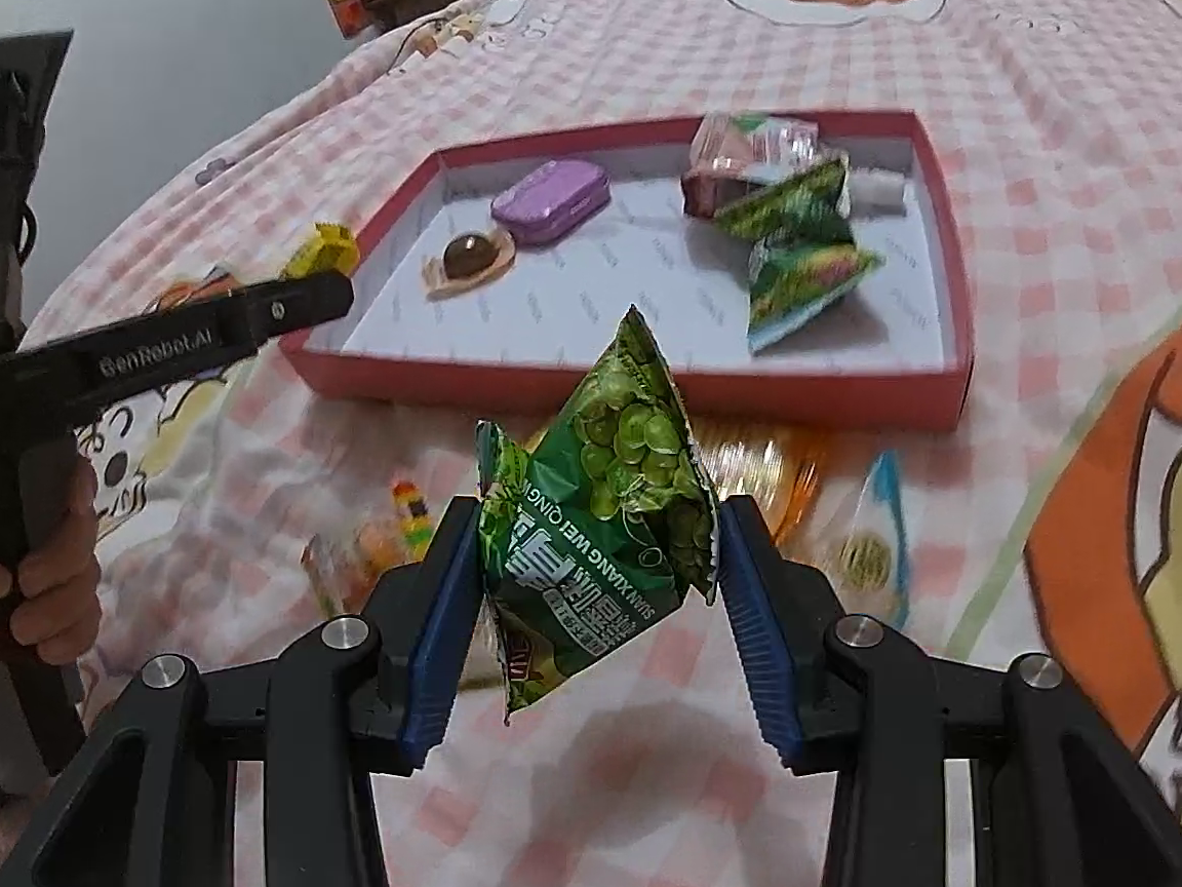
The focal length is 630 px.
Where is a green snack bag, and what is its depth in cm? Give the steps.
Pixel: (602, 524)
Endpoints: (479, 543), (700, 465)
Span in the image = sqrt((700 - 479)^2 + (543 - 465)^2) = 234 px
True span ≈ 4.0 cm
Distance = focal length * true span / span in the image = 630 * 4.0 / 234 = 10.8 cm
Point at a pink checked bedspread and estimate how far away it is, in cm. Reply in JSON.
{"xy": [1104, 18], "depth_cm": 41.5}
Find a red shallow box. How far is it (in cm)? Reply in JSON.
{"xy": [551, 324], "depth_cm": 26.9}
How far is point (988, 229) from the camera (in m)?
0.237
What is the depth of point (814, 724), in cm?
6.4
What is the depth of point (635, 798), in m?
0.137
